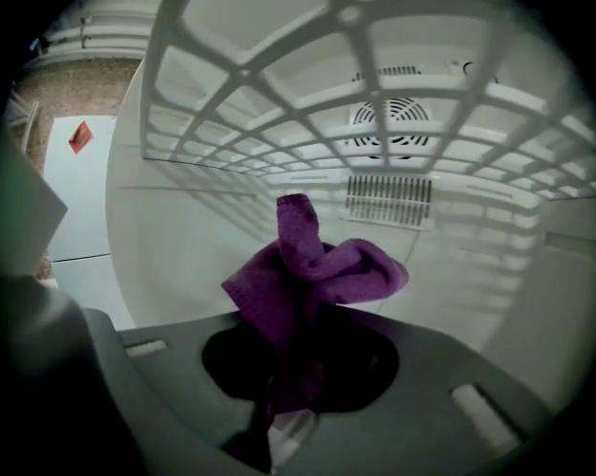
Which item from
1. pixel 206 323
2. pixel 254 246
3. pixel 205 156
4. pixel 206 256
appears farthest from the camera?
pixel 254 246

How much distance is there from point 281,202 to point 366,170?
115 millimetres

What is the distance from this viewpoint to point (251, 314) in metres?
0.066

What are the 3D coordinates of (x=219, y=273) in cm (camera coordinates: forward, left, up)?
(17.8, 10.6, -4.9)

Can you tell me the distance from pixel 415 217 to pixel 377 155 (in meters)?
0.077

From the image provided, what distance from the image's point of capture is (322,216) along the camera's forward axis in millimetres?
173

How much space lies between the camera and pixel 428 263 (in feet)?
0.359

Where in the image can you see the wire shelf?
(269,109)

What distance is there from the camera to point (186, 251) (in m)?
0.140

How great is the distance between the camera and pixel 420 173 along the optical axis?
0.339ft

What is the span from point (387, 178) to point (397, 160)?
0.107ft

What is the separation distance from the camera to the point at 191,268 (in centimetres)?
14.7

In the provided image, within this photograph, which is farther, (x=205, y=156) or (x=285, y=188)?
(x=285, y=188)

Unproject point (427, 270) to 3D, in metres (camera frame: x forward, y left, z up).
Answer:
(0.110, -0.128, -0.034)

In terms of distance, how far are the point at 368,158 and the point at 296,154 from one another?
0.063 metres

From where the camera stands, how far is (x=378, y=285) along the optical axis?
0.065 m

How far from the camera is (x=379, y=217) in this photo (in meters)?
0.135

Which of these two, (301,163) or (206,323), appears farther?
(301,163)

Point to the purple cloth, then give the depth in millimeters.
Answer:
(311, 270), 75 millimeters
